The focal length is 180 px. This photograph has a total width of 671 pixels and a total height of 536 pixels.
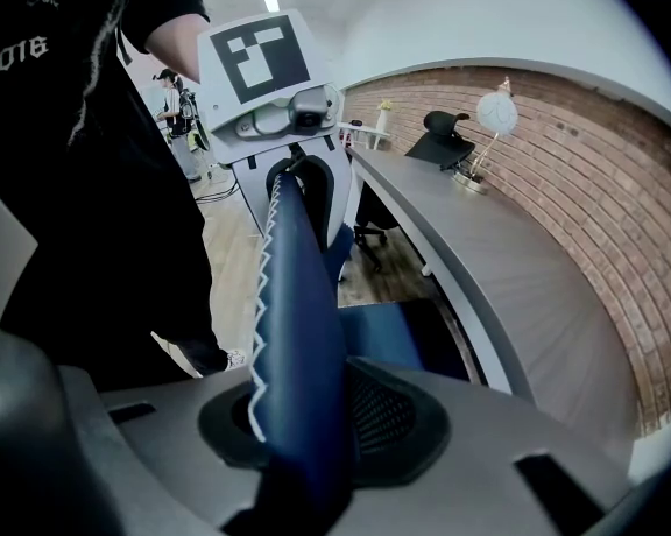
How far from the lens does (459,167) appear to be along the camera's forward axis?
541 millimetres

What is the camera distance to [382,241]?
1.452 metres

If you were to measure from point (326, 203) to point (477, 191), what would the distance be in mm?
638

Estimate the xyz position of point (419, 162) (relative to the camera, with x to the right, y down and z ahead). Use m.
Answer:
(0.338, -0.416, 0.601)

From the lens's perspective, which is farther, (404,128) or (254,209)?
(404,128)

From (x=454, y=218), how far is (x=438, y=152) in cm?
82.9

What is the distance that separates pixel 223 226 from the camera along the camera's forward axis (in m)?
1.303

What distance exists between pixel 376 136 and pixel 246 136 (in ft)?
6.616

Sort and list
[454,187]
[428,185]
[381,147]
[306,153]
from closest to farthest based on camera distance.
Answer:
[306,153]
[428,185]
[454,187]
[381,147]

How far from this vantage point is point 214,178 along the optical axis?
1.974 m

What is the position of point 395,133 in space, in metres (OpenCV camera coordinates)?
(0.646, -1.412, 1.540)

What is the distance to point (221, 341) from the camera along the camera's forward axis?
2.406ft

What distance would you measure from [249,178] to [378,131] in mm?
2058

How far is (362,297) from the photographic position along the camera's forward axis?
104.4 centimetres

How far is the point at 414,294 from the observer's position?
1.119 meters

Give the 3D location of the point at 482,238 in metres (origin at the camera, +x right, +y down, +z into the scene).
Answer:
(0.254, -0.051, 0.252)

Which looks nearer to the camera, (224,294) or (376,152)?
(376,152)

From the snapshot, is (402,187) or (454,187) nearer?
(402,187)

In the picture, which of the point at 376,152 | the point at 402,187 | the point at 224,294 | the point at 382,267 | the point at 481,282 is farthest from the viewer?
the point at 382,267

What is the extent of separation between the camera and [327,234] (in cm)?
16.6

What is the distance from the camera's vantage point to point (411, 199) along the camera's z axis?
29.9 cm

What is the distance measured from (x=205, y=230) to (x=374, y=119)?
245.4 cm

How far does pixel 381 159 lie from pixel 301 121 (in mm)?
496
